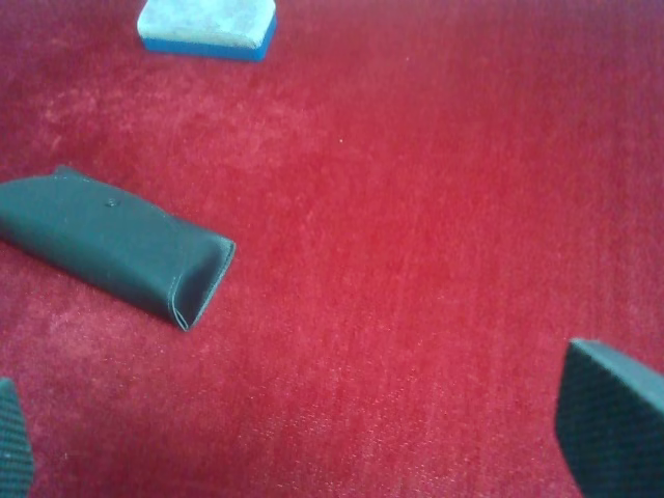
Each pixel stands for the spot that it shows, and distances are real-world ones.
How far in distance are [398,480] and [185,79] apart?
367 millimetres

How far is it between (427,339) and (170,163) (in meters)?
0.239

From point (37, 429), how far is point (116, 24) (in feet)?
1.228

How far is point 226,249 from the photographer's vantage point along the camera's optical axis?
1.398 ft

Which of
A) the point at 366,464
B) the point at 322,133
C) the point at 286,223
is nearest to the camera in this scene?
the point at 366,464

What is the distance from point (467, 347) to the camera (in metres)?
0.387

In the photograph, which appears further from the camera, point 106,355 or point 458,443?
point 106,355

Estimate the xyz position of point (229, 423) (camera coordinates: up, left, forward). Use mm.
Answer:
(-94, 63, 371)

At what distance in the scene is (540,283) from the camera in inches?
16.00

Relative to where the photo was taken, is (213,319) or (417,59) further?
(417,59)

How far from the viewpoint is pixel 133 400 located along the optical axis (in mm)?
383

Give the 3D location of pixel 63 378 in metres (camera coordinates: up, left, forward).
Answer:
(-0.071, 0.168, 0.394)

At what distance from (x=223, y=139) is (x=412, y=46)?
18.0cm

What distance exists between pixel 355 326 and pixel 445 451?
0.093 meters

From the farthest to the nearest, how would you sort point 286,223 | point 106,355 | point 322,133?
1. point 322,133
2. point 286,223
3. point 106,355

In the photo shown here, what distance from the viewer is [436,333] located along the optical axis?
39.3 cm

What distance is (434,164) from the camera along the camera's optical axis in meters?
0.466

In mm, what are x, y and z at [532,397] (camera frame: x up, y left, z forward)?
(-78, -111, 367)

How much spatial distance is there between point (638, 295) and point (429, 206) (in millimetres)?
144

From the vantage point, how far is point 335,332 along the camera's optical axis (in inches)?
15.64

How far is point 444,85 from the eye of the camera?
511 mm

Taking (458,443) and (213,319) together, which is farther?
(213,319)

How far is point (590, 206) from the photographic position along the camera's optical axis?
437 millimetres
